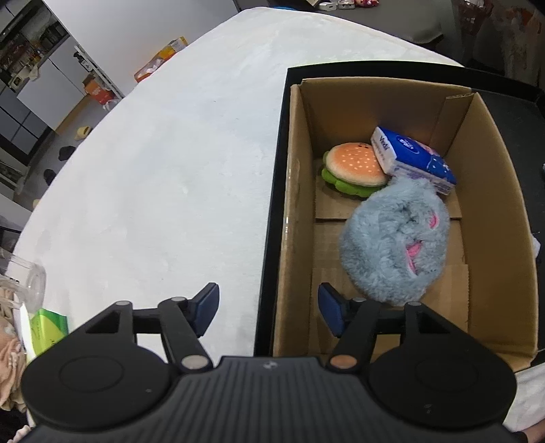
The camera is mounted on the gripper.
The camera depth at the fluffy grey plush at (392,239) is 5in.
Taking depth into account, the fluffy grey plush at (392,239) and the white-covered bench at (170,164) are 12in apart.
In this image, the depth of the white-covered bench at (170,164) is roughly 13in.
In camera coordinates, the blue tissue pack at (412,158) has a depth of 6in.
The range from the camera to the spot at (311,69) is 11in.
